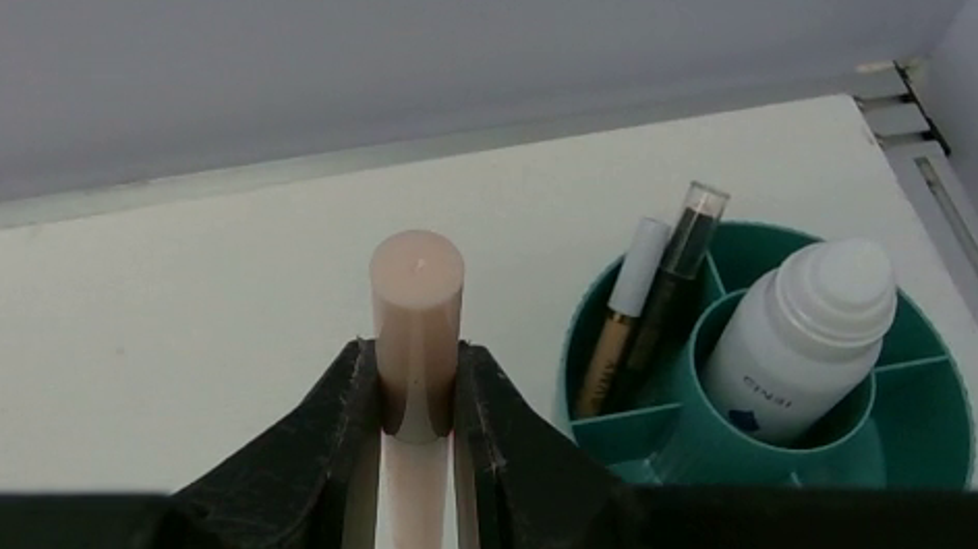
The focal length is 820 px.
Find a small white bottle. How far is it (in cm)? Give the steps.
Position in the image: (802, 338)
Opposite edges: (755, 284), (855, 383)
Apparent span = sqrt((855 - 755)^2 + (383 - 284)^2) = 141 px
Real span: about 4.1 cm
Distance = focal length * real span / apparent span = 820 * 4.1 / 141 = 23.8 cm
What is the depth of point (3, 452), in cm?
40.6
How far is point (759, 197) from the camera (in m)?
0.451
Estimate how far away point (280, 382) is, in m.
0.415
